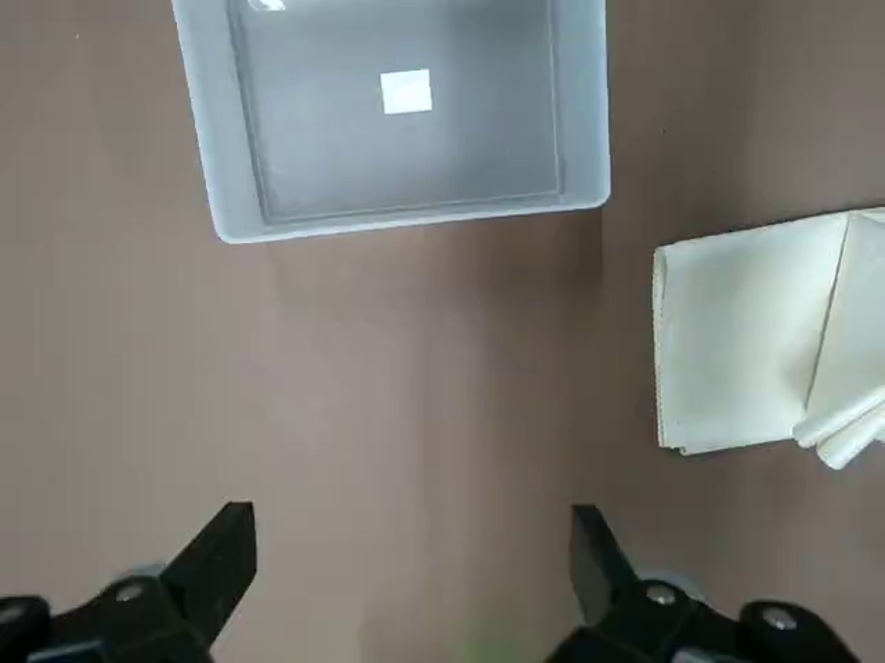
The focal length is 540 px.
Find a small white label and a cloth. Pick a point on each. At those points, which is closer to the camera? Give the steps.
Small white label: pixel (404, 89), depth ≈ 50.8 cm
Cloth: pixel (769, 314), depth ≈ 55.9 cm
Depths: 50.8 < 55.9
Answer: small white label
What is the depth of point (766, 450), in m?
0.614
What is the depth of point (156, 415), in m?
0.565
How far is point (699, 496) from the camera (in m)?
0.623
